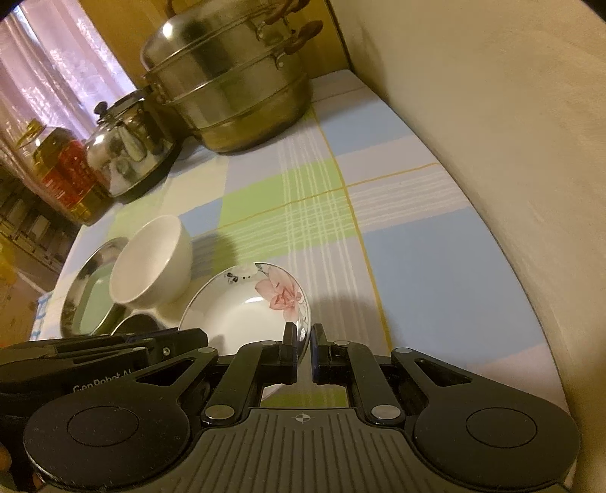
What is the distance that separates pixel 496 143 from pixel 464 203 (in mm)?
87

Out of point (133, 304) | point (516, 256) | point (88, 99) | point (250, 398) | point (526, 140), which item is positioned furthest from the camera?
point (88, 99)

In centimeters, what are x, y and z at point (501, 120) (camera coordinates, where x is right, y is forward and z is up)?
(14.8, 15.1, 10.5)

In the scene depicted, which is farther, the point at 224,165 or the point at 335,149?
the point at 224,165

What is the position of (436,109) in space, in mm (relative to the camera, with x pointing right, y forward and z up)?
(152, 262, 173)

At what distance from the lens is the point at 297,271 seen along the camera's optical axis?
0.28 meters

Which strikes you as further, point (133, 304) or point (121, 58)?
point (121, 58)

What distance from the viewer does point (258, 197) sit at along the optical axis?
382 millimetres

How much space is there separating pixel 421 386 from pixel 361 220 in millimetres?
239

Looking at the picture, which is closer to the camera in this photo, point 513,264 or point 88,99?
point 513,264

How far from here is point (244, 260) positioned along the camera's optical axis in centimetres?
32.0

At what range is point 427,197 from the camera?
0.898 feet

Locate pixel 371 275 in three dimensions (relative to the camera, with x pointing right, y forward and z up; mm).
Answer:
(62, 248, -12)

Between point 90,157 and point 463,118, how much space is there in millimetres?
720

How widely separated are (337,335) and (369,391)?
167mm

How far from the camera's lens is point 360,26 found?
35.9 cm

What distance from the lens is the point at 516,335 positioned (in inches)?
6.56

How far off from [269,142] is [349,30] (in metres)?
0.31

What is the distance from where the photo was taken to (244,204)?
384mm

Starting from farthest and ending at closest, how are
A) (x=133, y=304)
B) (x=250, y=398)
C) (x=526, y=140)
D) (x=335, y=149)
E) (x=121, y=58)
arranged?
(x=121, y=58) → (x=335, y=149) → (x=133, y=304) → (x=526, y=140) → (x=250, y=398)

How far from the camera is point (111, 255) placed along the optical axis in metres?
0.43

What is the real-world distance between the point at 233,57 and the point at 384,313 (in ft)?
1.32

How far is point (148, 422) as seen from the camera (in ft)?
0.16
